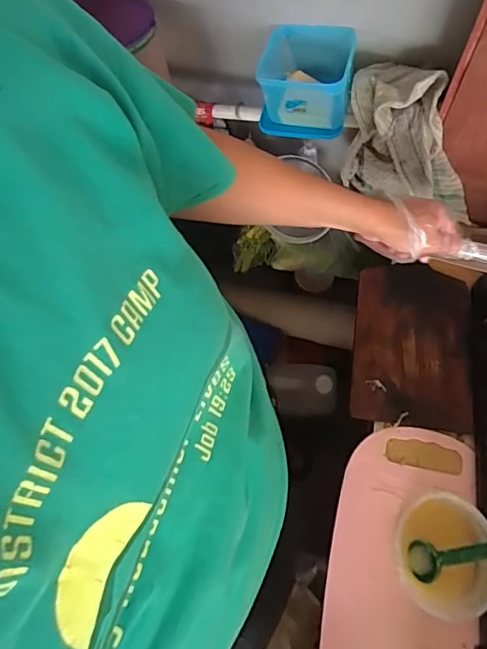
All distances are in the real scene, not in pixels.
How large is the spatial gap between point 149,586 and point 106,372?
0.15 m

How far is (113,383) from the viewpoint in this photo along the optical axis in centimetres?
26.5

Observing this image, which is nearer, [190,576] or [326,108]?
[190,576]

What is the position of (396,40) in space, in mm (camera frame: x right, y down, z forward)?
(222, -415, 607)

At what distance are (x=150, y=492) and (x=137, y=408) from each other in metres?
0.05

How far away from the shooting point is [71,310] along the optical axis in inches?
9.48

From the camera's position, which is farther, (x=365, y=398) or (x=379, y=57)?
(x=365, y=398)

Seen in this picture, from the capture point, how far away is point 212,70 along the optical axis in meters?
0.75

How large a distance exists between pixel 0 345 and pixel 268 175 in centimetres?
34.9

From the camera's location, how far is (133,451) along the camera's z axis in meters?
0.29

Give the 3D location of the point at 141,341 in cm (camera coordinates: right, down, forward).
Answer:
(-5.3, 0.2, 27.8)

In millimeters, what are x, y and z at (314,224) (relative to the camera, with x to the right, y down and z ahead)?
(80, -118, 528)

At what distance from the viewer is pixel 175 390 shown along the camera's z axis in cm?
30.0

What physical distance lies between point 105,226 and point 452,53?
0.60 m

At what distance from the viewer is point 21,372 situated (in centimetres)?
22.5

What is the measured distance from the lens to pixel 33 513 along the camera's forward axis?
0.802 feet

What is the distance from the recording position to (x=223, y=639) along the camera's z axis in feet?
1.39

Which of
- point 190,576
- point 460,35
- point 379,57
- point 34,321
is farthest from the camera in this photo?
point 379,57

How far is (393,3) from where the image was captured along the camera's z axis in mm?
566

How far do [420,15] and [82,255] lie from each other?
0.60 meters

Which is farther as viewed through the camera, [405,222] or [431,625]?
[431,625]

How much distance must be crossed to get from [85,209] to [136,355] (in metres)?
0.08

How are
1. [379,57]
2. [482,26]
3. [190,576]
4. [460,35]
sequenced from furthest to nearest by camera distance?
[379,57] > [460,35] > [482,26] > [190,576]
